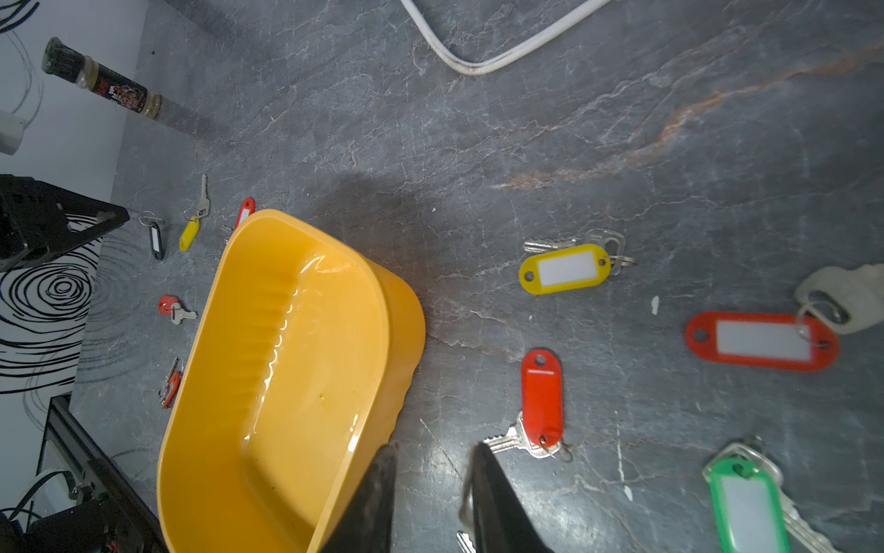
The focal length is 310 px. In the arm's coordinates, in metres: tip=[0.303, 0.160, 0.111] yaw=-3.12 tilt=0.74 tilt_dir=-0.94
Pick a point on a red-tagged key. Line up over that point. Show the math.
Red-tagged key: pixel (541, 367)
Spot straight below the gripper: (517, 385)
Error right in the picture ~ 0.015 m
Error up in the picture ~ 0.012 m
Picture right, in the arm's axes = (cos(yaw), sin(yaw)) = (cos(-3.12), sin(-3.12)) = (-1.000, -0.022)
Picture up, in the arm's axes = (-sin(yaw), cos(yaw)) = (0.022, -1.000)
Move = error right * picture right + error up * picture up = 0.015 * (-1.000, -0.022) + 0.012 * (0.022, -1.000) = (-0.015, -0.012) m
New position = tip + move = (0.303, 0.160) + (-0.015, -0.012) = (0.288, 0.148) m
Distance to move = sqrt((-0.015)**2 + (-0.012)**2) = 0.019 m
Lined up already (within 0.02 m)? 0.019 < 0.02, so yes
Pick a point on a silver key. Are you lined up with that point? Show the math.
Silver key: pixel (204, 204)
Spot straight below the gripper: (517, 385)
Error right in the picture ~ -0.369 m
Error up in the picture ~ 0.162 m
Picture right, in the arm's axes = (cos(yaw), sin(yaw)) = (cos(-3.12), sin(-3.12)) = (-1.000, -0.022)
Picture up, in the arm's axes = (-sin(yaw), cos(yaw)) = (0.022, -1.000)
Move = error right * picture right + error up * picture up = -0.369 * (-1.000, -0.022) + 0.162 * (0.022, -1.000) = (0.373, -0.154) m
New position = tip + move = (0.303, 0.160) + (0.373, -0.154) = (0.676, 0.006) m
Distance to move = sqrt(0.373**2 + (-0.154)**2) = 0.404 m
Lined up (within 0.02 m)? 0.404 >= 0.02, so no
